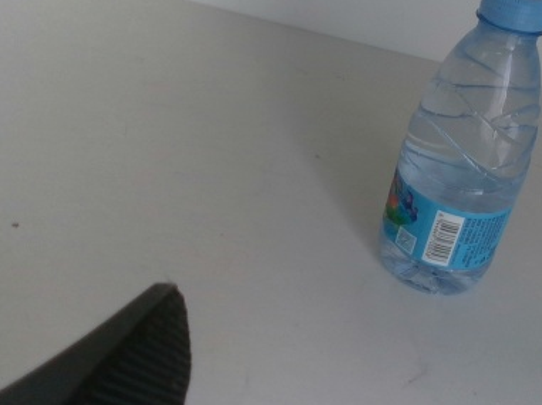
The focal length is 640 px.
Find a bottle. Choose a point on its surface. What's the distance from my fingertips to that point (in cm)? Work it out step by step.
Where the fingertips would meet: at (383, 331), depth ~ 11.9 cm
Bottle: at (471, 132), depth ~ 29.2 cm
Ahead = object depth - fingertip depth = 29.2 - 11.9 = 17.3 cm
Right of the fingertips ~ 5.1 cm
Down from the fingertips ~ -4.4 cm
Total distance = sqrt(ahead**2 + right**2 + down**2) = sqrt(17.3**2 + 5.1**2 + (-4.4)**2) = 18.6 cm
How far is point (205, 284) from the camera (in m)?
0.324
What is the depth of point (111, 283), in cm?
31.2
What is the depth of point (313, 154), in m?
0.449
